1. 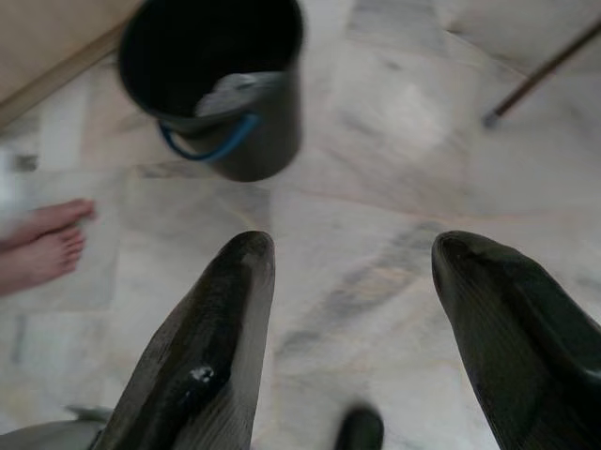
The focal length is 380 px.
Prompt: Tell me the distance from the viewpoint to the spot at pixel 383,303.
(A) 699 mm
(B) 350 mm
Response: (A) 699 mm

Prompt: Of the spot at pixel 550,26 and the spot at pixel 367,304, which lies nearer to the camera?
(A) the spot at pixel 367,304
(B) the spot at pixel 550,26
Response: (A) the spot at pixel 367,304

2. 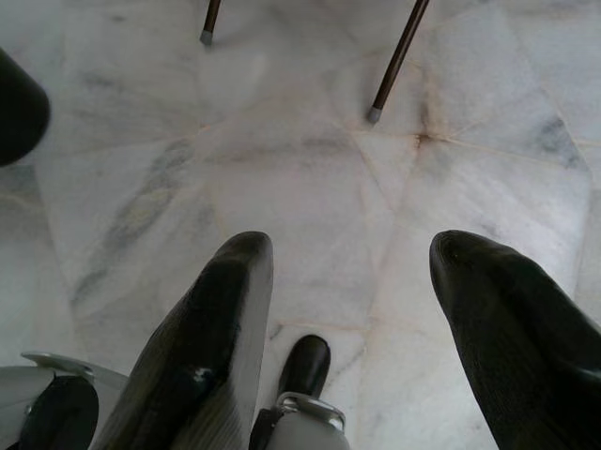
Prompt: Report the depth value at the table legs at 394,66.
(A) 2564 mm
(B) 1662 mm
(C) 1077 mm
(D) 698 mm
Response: (D) 698 mm

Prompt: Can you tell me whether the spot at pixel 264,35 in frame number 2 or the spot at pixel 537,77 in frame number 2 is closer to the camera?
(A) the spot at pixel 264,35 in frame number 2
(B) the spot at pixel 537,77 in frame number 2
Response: (B) the spot at pixel 537,77 in frame number 2

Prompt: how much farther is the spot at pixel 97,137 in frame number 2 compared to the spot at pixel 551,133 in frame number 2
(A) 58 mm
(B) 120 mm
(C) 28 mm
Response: (B) 120 mm

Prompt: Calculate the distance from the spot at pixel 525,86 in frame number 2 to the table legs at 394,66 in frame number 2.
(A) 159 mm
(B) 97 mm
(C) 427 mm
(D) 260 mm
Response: (D) 260 mm

